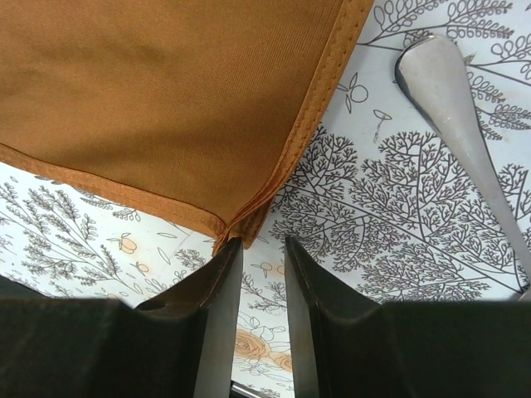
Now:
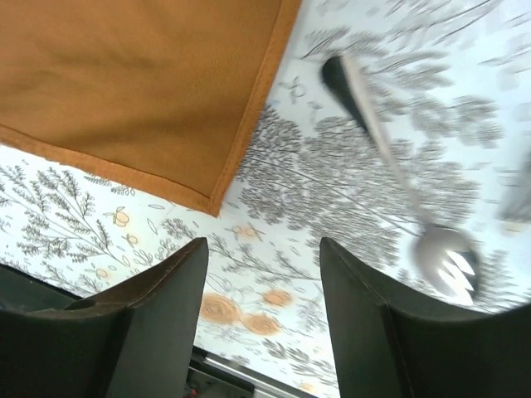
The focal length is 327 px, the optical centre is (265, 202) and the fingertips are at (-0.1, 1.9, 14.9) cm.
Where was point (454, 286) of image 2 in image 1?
out of view
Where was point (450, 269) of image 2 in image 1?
out of view
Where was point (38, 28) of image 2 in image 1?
[9, 12]
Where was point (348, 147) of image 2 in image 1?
[426, 174]
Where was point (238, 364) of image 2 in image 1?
[268, 396]
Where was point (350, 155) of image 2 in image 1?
[428, 185]
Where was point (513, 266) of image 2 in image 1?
out of view
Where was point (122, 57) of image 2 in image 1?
[121, 47]
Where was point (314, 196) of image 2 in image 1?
[371, 234]
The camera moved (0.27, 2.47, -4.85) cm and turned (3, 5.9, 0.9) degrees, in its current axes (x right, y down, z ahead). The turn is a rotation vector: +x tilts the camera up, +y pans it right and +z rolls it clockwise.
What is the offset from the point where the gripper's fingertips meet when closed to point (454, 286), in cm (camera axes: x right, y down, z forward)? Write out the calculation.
Same point in image 1: out of view, so can't triangulate
Estimated depth ≈ 19.9 cm
Right of the camera = (x - centre x) · depth / focal length = (454 - 265) · 19.9 / 327 = 11.5 cm
Down from the camera = (y - centre y) · depth / focal length = (286 - 202) · 19.9 / 327 = 5.1 cm
Offset = (right, down, depth) - fingertips = (11.5, 5.1, 19.9) - (-0.1, 1.9, 14.9) = (11.6, 3.2, 5.0) cm
Between the fingers? no
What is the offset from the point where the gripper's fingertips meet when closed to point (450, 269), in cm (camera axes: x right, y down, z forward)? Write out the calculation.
Same point in image 1: out of view, so can't triangulate
Estimated depth ≈ 19.4 cm
Right of the camera = (x - centre x) · depth / focal length = (450 - 265) · 19.4 / 327 = 11.0 cm
Down from the camera = (y - centre y) · depth / focal length = (269 - 202) · 19.4 / 327 = 4.0 cm
Offset = (right, down, depth) - fingertips = (11.0, 4.0, 19.4) - (-0.1, 1.9, 14.9) = (11.1, 2.1, 4.5) cm
Between the fingers? no
